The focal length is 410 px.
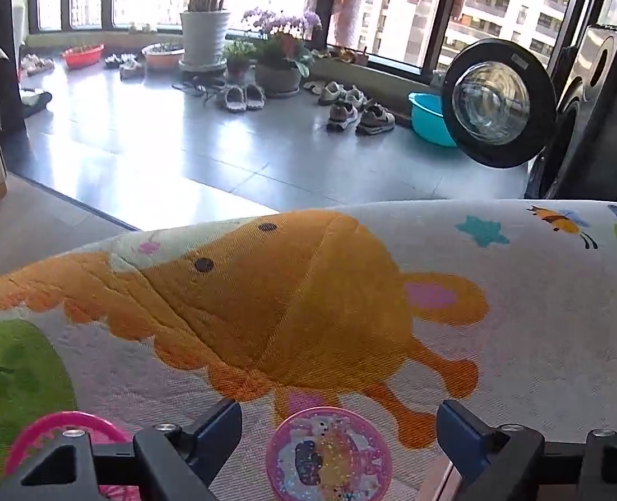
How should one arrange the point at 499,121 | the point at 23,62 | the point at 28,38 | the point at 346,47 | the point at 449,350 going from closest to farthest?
the point at 449,350 < the point at 499,121 < the point at 346,47 < the point at 23,62 < the point at 28,38

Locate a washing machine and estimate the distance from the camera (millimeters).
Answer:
[497,102], 1372 millimeters

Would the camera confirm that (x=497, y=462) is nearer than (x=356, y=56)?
Yes

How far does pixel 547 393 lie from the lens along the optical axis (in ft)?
0.780

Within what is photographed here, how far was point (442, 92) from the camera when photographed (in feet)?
5.022

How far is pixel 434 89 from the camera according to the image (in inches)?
83.06

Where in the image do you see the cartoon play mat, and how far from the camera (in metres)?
(332, 293), 0.286 metres

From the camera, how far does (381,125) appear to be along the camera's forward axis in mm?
1955

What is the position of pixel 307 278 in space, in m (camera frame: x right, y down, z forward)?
(0.000, 0.019, 0.293)

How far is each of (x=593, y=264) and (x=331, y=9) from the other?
2.475 meters

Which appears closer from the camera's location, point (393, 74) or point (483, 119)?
point (483, 119)

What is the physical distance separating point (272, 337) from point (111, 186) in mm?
1349

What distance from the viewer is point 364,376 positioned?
0.247 meters

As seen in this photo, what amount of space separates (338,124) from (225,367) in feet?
6.000

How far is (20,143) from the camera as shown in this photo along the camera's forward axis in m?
1.631

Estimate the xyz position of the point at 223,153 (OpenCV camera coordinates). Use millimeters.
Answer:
(-345, -398, 1642)

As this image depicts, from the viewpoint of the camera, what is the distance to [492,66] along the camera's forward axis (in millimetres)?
1329

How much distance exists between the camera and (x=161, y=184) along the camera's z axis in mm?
1423

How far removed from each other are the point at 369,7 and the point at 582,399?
252.7 centimetres
